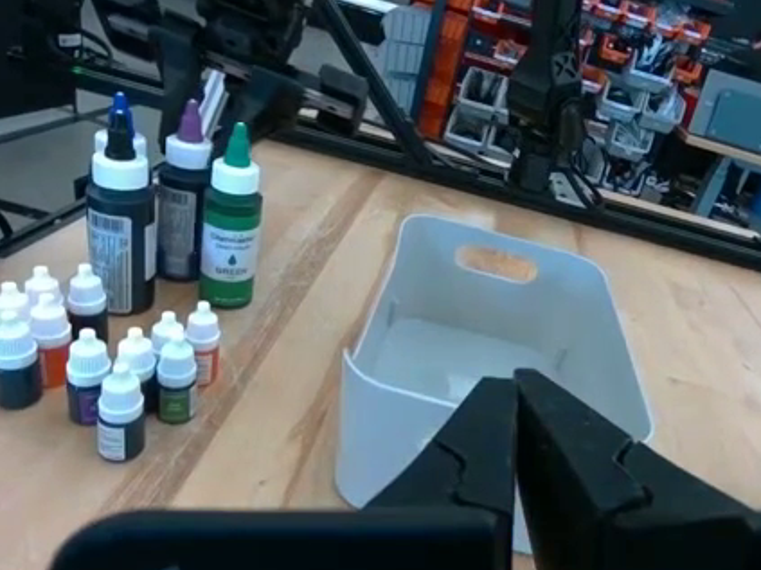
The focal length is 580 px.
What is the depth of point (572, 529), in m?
0.069
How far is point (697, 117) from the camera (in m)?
2.159
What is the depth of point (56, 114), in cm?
281.5
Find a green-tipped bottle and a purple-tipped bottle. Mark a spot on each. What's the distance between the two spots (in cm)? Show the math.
Green-tipped bottle: pixel (231, 214), depth ≈ 35.8 cm
Purple-tipped bottle: pixel (184, 177), depth ≈ 36.4 cm
Difference in the image plane ≈ 4.1 cm
Depth difference = 36.4 - 35.8 = 0.6 cm
Straight-line distance = √(difference in the image plane² + depth difference²) = √(4.1² + 0.6²) = 4.1 cm
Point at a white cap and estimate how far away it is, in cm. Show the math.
Location: (119, 403)
Opposite edges: (120, 360), (120, 423)
Apparent span = 423 - 360 = 63 px
Real span ≈ 2.7 cm
Distance = focal length · real span / apparent span = 580 · 2.7 / 63 = 24.9 cm
